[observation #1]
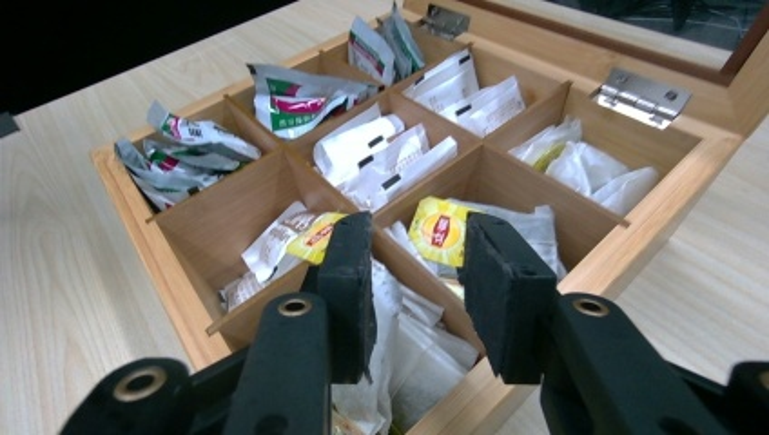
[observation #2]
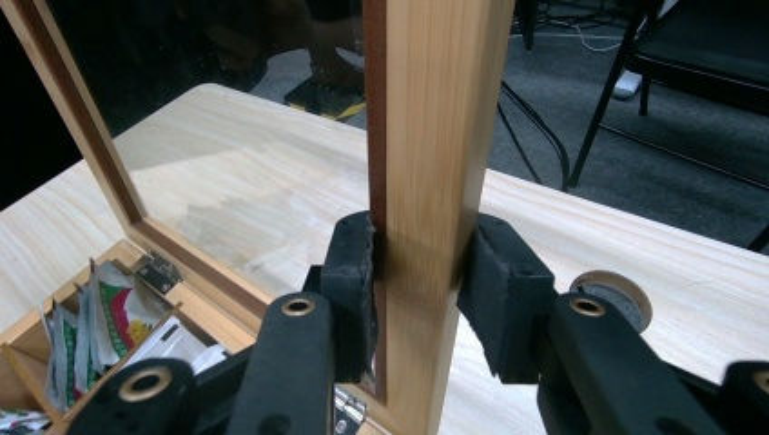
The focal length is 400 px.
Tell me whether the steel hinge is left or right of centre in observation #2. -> left
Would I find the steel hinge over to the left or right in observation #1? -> right
